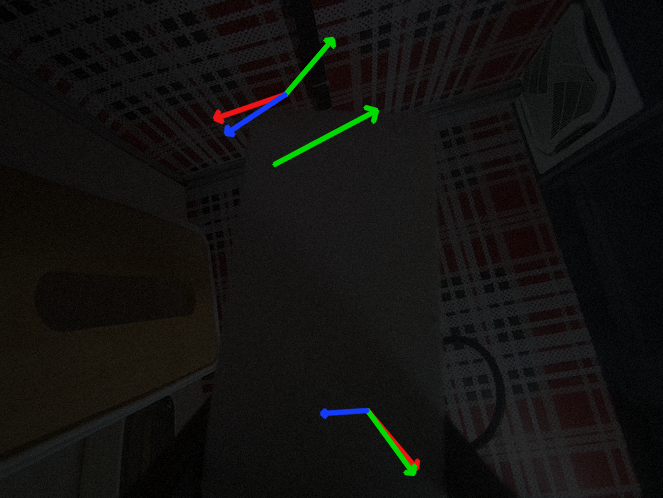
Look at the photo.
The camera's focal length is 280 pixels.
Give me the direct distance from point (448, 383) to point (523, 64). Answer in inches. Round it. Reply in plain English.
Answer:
Between point (448, 383) and point (523, 64), the distance is 29 inches.
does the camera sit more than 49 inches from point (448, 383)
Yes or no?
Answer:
No.
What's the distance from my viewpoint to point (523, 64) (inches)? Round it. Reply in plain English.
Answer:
The depth of point (523, 64) is 27 inches.
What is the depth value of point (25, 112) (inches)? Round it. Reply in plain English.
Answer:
Relative to the camera, point (25, 112) sits at a depth of 16 inches.
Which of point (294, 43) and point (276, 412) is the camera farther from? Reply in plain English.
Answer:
Ranking point (294, 43) and point (276, 412) by depth, the farther comes out as point (294, 43).
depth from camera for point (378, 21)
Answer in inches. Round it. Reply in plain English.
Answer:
The picture puts point (378, 21) at a depth of 19 inches.
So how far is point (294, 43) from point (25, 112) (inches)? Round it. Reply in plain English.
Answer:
Point (294, 43) and point (25, 112) sit about 17 inches from each other.
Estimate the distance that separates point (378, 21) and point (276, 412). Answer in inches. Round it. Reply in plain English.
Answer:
The distance of point (378, 21) from point (276, 412) is about 23 inches.
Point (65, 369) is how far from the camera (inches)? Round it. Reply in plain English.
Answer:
From the lens, point (65, 369) is about 5 inches away.
